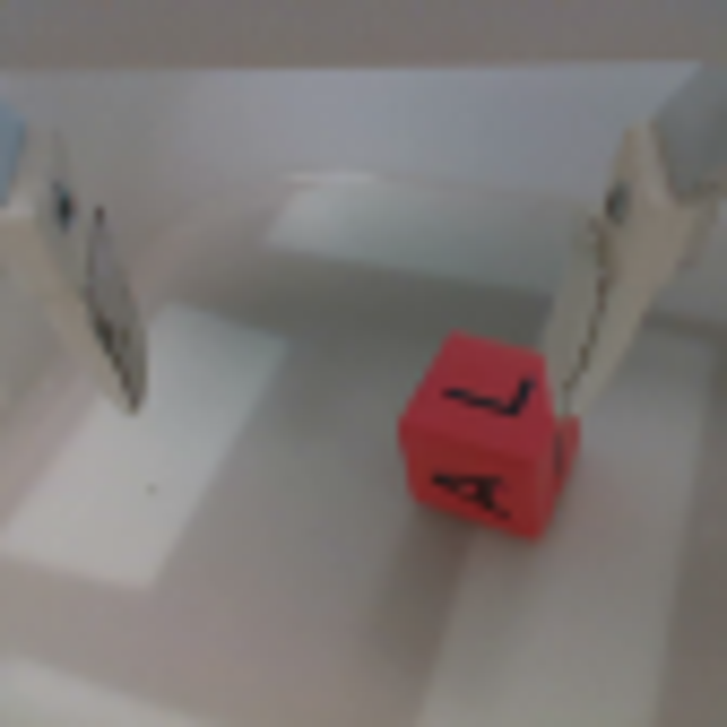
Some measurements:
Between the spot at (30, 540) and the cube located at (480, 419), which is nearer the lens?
cube located at (480, 419)
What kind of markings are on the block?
It has black letter-like markings on its faces.
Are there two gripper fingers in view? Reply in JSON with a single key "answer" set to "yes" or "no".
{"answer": "yes"}
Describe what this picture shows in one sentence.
A slightly blurry view shows a red block with black markings on a pale surface with patches of light, between two light-coloured gripper fingers.
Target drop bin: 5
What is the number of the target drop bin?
Bin 5
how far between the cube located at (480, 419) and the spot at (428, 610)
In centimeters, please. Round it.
5
